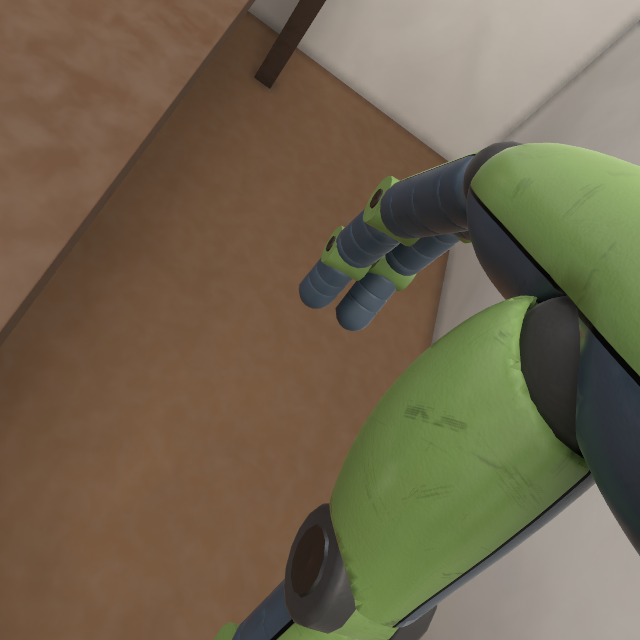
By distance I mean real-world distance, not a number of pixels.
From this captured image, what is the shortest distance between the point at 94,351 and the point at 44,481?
0.914ft

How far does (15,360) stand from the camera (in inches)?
46.48

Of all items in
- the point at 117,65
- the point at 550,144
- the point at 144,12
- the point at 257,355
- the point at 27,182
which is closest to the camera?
the point at 550,144

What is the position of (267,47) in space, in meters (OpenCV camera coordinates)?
(-0.173, -0.899, 2.009)

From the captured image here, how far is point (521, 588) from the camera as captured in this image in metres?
1.047

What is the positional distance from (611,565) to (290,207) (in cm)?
119.9

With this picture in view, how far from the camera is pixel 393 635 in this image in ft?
0.341

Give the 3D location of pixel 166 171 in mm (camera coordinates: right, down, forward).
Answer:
(-396, -383, 1570)

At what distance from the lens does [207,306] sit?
1.460 meters

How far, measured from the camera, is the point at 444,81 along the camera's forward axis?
6.717ft

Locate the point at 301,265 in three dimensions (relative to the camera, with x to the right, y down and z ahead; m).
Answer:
(-0.051, -0.150, 1.673)

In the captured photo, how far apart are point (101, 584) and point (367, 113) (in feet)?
5.547

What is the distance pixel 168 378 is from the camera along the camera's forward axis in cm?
132.9

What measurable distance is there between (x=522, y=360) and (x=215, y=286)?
1.447 meters

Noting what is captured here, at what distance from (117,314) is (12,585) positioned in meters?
0.557

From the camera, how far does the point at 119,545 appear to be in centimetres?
113.6

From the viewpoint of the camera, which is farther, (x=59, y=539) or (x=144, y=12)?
(x=59, y=539)

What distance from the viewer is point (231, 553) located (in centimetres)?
123.7

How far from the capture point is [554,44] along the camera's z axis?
6.116ft

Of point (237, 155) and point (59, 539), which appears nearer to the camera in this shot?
point (59, 539)

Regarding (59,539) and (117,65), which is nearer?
(117,65)

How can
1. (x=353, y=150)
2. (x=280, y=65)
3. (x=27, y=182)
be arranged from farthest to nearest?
(x=353, y=150) → (x=280, y=65) → (x=27, y=182)

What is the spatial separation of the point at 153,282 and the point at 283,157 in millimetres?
636
